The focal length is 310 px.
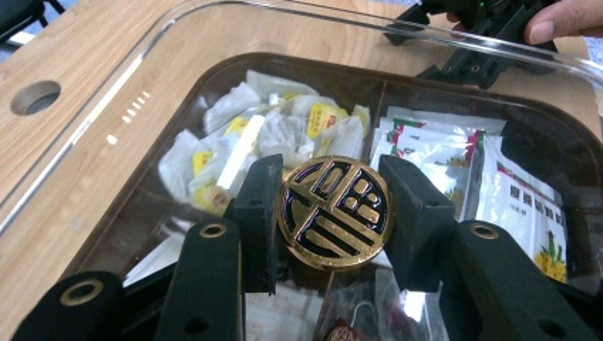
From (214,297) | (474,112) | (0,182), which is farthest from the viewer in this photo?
(0,182)

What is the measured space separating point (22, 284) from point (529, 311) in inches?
11.53

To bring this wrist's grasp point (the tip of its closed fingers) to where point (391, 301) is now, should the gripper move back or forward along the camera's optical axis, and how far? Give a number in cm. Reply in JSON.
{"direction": "forward", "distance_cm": 3.5}

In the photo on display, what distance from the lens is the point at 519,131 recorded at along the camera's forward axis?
0.664 ft

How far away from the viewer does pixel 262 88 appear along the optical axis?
0.792ft

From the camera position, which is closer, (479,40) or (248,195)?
(248,195)

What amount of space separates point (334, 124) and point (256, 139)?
59 millimetres

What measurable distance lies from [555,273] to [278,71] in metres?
0.212

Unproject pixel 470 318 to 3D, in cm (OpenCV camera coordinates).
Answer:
(3.5, 3.1, 6.5)

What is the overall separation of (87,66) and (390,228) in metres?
0.385

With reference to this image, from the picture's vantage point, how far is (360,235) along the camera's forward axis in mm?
88

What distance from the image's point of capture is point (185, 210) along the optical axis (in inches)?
7.03

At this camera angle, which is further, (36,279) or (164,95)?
(164,95)

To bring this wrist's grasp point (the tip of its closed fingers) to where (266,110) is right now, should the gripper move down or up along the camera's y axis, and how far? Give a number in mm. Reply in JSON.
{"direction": "up", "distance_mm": 54}

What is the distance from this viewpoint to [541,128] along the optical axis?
0.636 feet

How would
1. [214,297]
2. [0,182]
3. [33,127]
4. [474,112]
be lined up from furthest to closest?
1. [33,127]
2. [0,182]
3. [474,112]
4. [214,297]

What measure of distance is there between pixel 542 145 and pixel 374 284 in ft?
0.475

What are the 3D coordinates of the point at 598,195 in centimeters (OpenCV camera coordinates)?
(16.3, 1.4, 16.9)

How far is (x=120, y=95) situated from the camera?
0.308 m

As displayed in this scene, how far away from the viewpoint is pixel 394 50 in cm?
31.5

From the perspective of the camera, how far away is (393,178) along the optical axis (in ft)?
0.309

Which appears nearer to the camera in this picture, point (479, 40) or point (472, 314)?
point (472, 314)

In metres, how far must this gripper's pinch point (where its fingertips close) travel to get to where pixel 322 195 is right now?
0.019

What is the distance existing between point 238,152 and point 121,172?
0.447 feet

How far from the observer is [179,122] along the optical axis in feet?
0.669

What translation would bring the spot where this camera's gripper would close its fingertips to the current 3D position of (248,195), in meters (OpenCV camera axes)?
(-0.024, -0.001, -0.031)

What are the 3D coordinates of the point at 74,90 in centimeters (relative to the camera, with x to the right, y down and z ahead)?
(-23.7, -8.4, 31.9)
